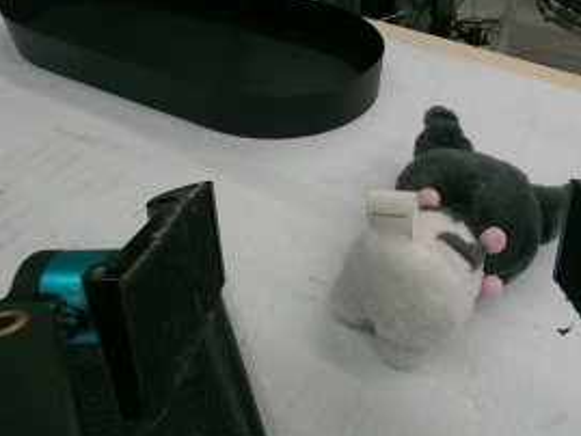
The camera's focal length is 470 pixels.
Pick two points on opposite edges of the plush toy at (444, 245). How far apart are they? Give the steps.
Real size ≈ 9.4 cm
Edges: (378, 348), (500, 160)
Apparent size = √((500 - 378)² + (348 - 160)²) = 224 px
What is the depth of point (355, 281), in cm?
17.3
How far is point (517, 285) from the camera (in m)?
0.22
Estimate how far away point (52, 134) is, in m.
0.28
